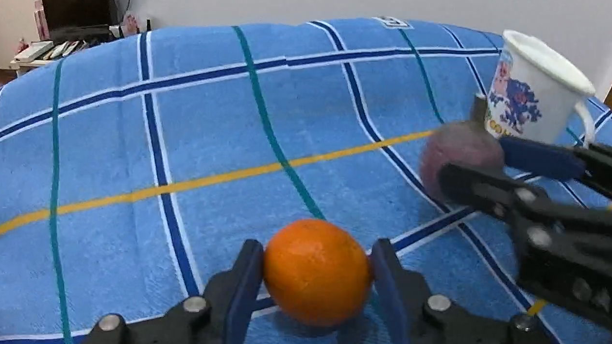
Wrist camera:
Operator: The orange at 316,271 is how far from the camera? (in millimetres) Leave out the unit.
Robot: 99
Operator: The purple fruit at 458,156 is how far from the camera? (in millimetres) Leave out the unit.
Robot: 144
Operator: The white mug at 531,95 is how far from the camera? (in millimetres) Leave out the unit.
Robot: 180
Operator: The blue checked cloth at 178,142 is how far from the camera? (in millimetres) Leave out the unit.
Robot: 174
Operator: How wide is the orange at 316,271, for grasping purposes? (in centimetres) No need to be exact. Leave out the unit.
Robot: 4
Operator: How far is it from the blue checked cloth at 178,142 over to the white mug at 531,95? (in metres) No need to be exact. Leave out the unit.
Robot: 0.26
